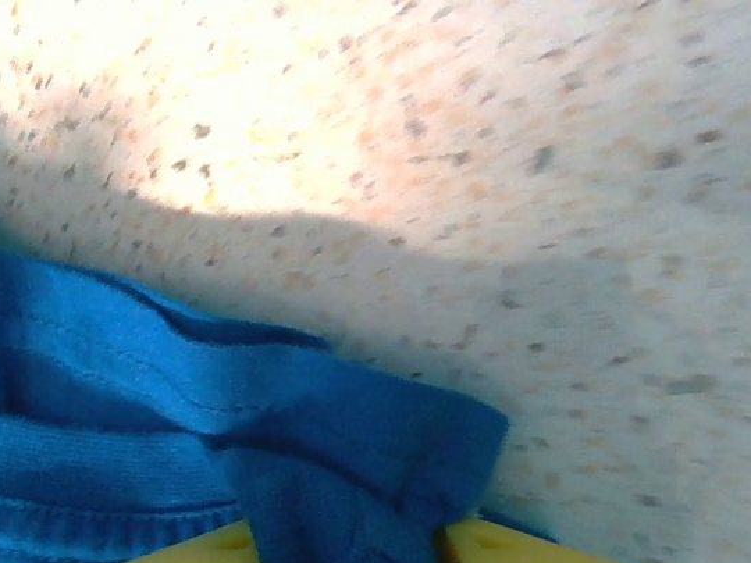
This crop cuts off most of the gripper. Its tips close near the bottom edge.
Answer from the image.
forward distance from fingertips along the tool axis to the blue cloth seen at (96, 423) - 1.4 inches
the blue cloth seen at (96, 423) left/right of gripper - left
